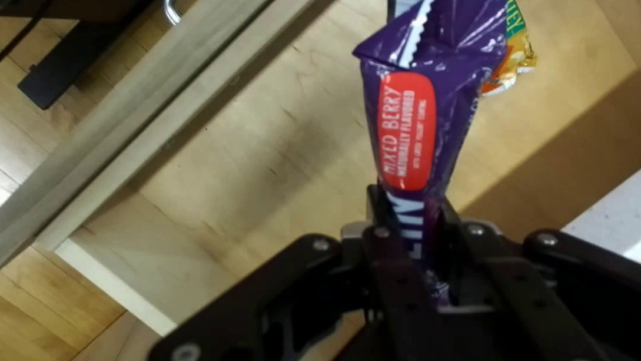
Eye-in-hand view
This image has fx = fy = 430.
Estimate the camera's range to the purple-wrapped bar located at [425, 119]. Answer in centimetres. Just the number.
12
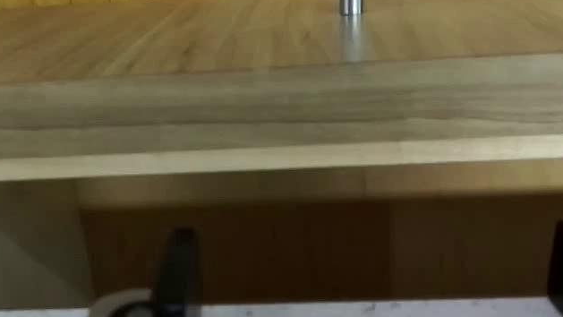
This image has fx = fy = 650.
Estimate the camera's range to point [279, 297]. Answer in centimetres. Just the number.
30
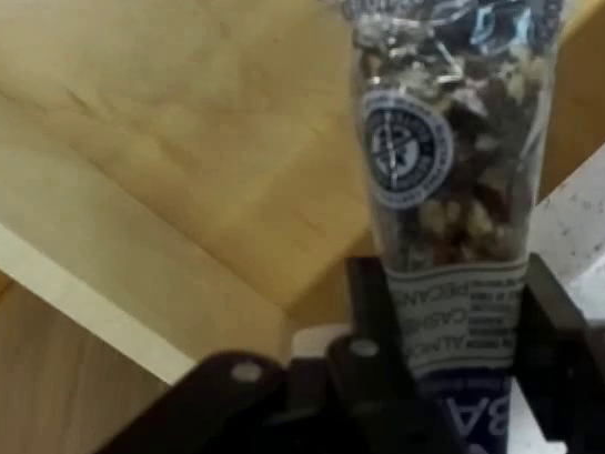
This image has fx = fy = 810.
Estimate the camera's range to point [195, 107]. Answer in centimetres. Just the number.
33
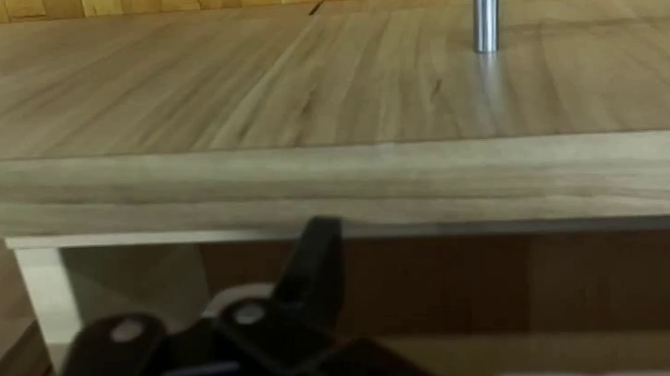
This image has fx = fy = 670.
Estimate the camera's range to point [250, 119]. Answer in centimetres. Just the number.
17
